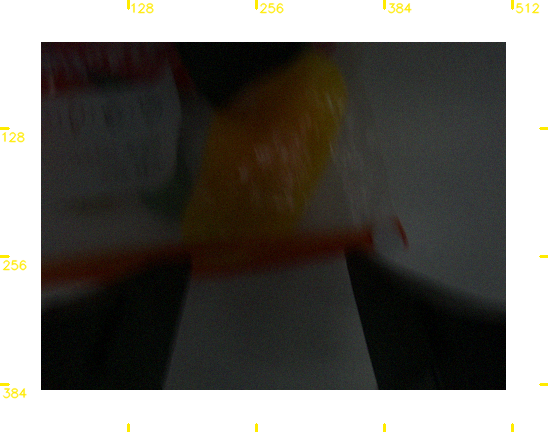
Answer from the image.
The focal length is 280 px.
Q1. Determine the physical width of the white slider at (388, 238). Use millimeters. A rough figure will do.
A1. 16

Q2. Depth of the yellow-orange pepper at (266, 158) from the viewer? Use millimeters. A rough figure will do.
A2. 130

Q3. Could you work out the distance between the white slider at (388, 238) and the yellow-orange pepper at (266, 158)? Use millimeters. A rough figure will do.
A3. 79

